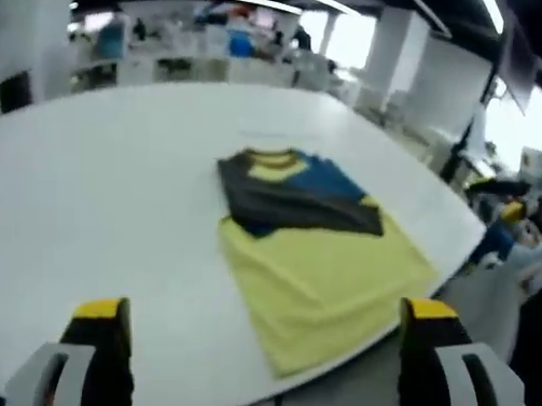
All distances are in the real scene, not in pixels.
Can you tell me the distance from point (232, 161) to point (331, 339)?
0.387 metres

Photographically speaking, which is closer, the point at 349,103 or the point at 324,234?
the point at 324,234

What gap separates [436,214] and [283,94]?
34.87 inches

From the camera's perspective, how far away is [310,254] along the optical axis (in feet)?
1.136

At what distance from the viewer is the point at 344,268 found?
34.0cm

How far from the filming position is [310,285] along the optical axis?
30.3 centimetres

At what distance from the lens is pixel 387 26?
311.1 centimetres

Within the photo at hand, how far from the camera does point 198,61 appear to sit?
12.454 feet

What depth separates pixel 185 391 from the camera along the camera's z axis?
0.166 meters

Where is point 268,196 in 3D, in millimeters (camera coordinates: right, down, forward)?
(-4, -12, 417)

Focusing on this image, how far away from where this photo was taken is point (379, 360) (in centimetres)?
23.4

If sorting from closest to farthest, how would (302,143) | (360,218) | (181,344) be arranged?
(181,344) → (360,218) → (302,143)

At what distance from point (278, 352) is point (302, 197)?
28.6cm

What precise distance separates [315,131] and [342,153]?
13.8cm

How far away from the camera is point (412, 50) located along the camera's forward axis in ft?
10.064

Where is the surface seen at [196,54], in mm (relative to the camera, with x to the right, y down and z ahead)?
(-752, -1541, 1922)

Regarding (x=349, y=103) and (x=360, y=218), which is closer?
(x=360, y=218)

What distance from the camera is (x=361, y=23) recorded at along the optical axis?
376.6 centimetres

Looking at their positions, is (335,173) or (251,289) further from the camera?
(335,173)

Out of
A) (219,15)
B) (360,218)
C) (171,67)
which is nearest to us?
(360,218)

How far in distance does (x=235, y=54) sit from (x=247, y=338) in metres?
2.673

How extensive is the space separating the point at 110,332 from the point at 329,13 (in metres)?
7.006

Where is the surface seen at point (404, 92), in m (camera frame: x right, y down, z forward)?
(2.524, -2.082, 3.417)
